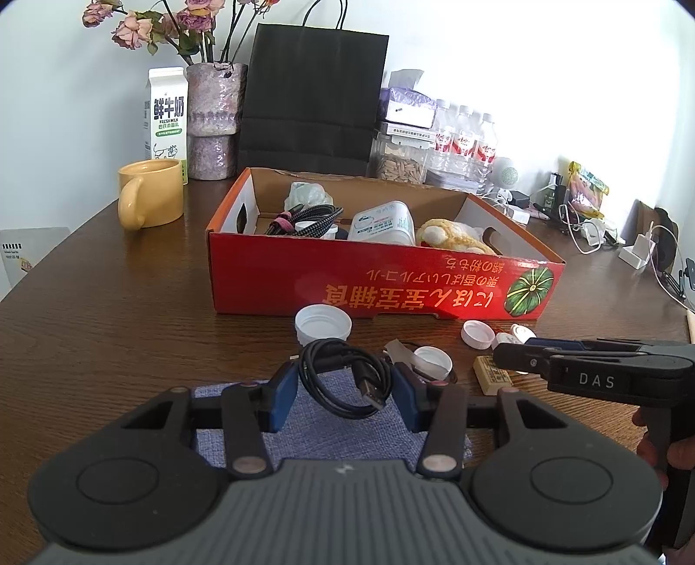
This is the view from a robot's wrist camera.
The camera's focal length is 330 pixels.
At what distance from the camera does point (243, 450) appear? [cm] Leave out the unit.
6.3

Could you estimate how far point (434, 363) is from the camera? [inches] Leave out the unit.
8.7

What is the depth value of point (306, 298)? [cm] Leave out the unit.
24.8

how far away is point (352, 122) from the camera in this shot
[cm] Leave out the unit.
55.3

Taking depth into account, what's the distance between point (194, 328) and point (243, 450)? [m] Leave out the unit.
0.191

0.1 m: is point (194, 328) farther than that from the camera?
Yes

